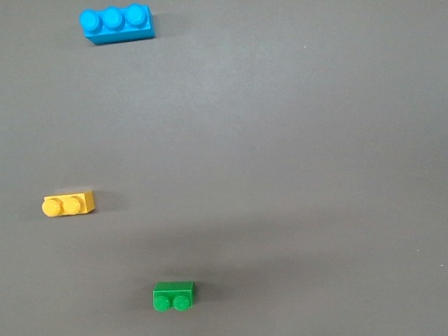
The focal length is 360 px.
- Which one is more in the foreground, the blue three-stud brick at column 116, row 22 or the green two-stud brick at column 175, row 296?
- Of the blue three-stud brick at column 116, row 22 and the green two-stud brick at column 175, row 296, the one in front from the camera's view is the blue three-stud brick.
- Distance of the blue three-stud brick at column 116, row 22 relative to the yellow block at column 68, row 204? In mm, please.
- The yellow block and the blue three-stud brick at column 116, row 22 are 266 mm apart.
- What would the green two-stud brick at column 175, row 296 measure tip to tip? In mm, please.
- The estimate for the length of the green two-stud brick at column 175, row 296 is 66 mm.
